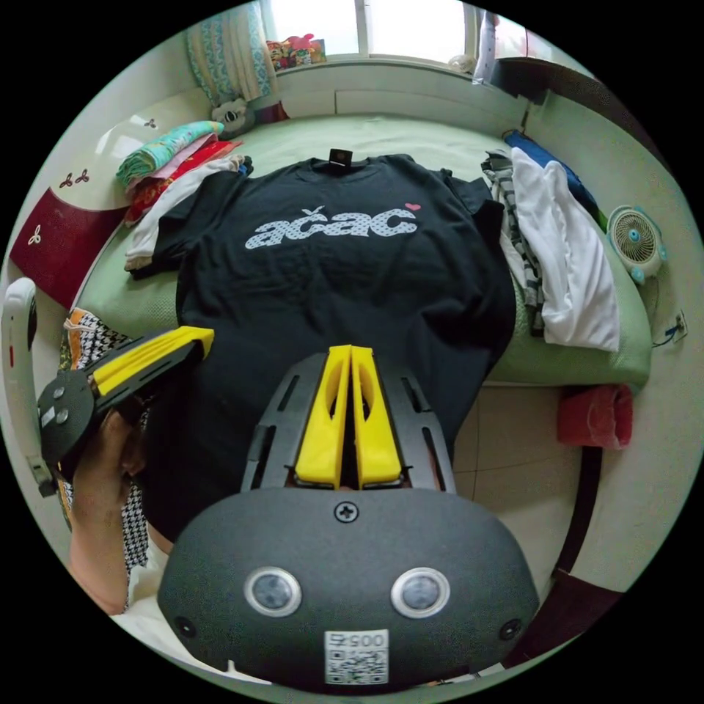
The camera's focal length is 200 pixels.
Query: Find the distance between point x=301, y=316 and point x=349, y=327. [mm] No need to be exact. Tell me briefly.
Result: Around 79 mm.
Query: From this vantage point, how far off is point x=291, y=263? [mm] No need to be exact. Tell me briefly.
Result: Roughly 336 mm.
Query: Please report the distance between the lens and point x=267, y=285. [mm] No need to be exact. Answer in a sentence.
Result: I'd say 332 mm.
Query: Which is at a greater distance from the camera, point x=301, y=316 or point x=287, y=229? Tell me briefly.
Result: Probably point x=287, y=229.
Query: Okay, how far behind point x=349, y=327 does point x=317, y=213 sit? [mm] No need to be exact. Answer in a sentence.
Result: Point x=317, y=213 sits 104 mm further back.
